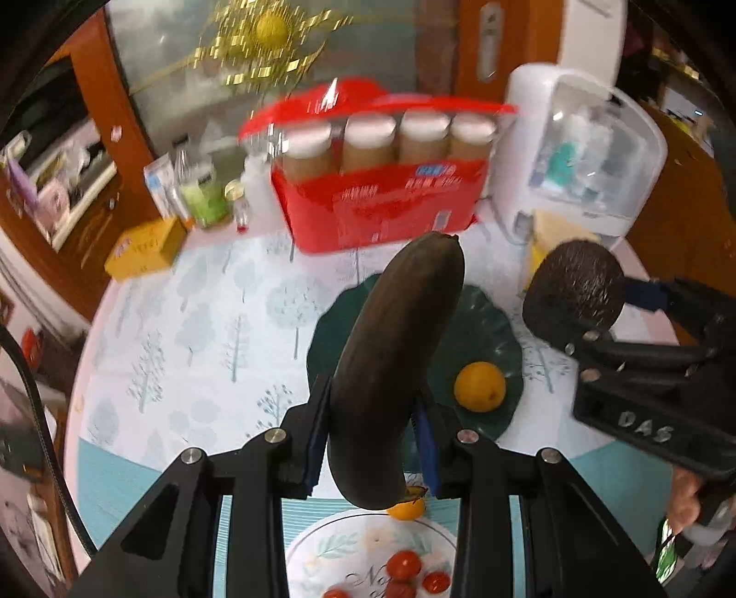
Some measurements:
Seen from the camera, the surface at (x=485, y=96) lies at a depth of 36.0 centimeters.
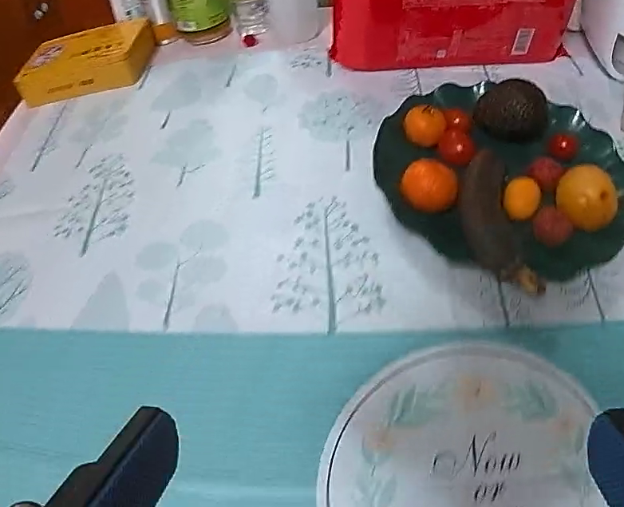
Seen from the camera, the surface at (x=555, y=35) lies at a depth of 49.1 centimeters.
